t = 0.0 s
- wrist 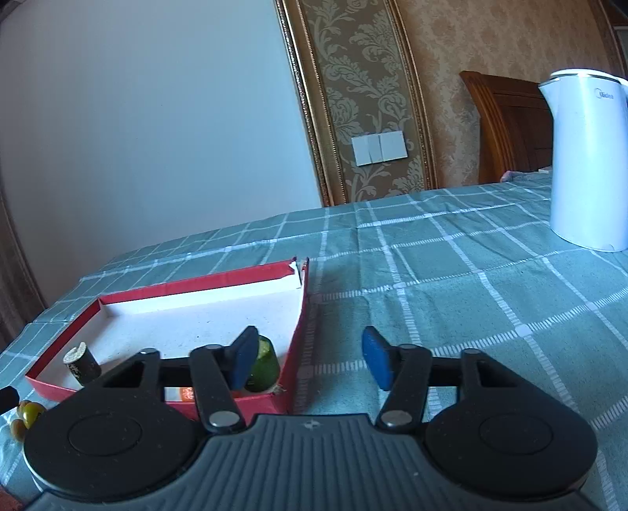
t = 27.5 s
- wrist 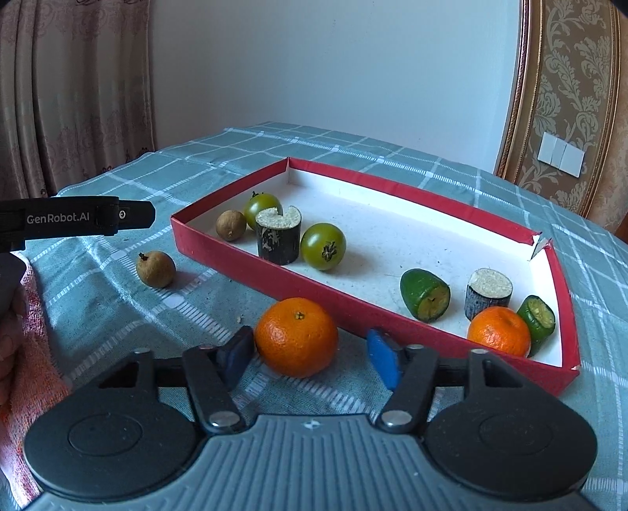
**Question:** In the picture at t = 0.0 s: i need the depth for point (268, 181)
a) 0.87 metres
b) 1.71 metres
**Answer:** a)

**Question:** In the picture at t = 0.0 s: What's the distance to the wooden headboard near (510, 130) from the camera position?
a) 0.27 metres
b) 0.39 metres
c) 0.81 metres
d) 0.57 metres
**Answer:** c)

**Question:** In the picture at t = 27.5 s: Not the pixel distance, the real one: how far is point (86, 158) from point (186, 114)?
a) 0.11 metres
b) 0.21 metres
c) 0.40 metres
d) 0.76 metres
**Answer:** c)

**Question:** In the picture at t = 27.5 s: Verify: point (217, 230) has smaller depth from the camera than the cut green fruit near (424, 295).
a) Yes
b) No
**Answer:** b)

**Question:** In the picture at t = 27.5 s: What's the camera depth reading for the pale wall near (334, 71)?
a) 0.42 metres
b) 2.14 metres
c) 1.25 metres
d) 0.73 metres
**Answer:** d)

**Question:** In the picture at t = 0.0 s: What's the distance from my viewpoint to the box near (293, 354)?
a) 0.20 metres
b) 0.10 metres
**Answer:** a)

